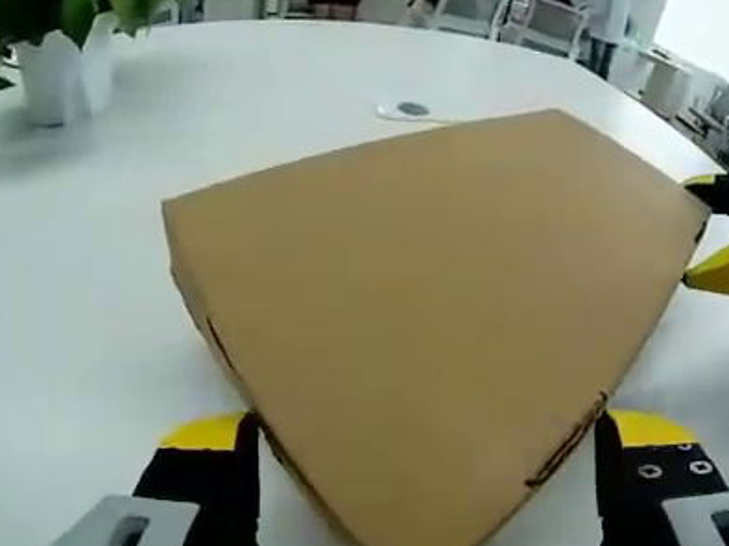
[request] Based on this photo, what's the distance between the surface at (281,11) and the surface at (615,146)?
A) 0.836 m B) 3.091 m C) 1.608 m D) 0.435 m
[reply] B
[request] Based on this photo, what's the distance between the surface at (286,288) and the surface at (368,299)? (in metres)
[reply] 0.025 m.
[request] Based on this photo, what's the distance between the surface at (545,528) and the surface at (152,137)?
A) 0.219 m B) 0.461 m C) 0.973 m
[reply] B
